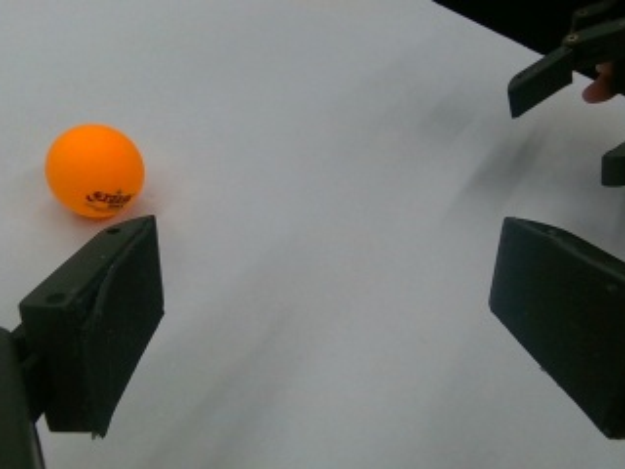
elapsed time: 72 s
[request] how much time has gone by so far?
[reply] 72 seconds have gone by.
[request] How far from the camera would you say the spot at pixel (583, 440) is (millimeters)? Answer in JSON.
[reply] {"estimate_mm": 189}
[request] How far is the ball located at (94, 170) from me, looking through this camera (millimeters)? Answer in JSON.
[reply] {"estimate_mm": 166}
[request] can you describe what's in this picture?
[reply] an orange ball with dark printing on it sits on a plain pale surface, over on the left. two black gripper jaws stick in from the left and right sides. at the top right there's another dark gripper-like part and what looks like a bit of a fingertip.
[request] Give me the range from the camera to the spot at pixel (432, 38). I need it in millimeters. Answer in JSON.
[reply] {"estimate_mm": 398}
[request] Looking at this photo, what's the depth of the spot at pixel (428, 239) (millimeters)? Answer in JSON.
[reply] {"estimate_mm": 240}
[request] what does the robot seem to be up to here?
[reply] it looks like the open gripper is getting close to an orange ball, maybe to pick it up.
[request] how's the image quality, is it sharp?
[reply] it's a bit soft and grainy, with fairly even, dull light and faint shadows on the surface.
